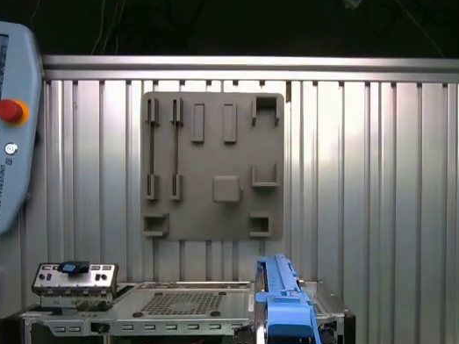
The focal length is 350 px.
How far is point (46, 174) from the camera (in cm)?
51.2
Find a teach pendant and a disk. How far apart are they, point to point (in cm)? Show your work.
Teach pendant: at (3, 126), depth: about 47.3 cm
Disk: at (283, 311), depth: about 13.4 cm
Gap in the image plane: about 39.5 cm
Depth gap = 47.3 - 13.4 = 33.9 cm
Distance = sqrt(gap in the image plane^2 + depth gap^2) = sqrt(39.5^2 + 33.9^2) = 52.1 cm
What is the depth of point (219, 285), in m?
0.490
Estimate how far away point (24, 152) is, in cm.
47.5
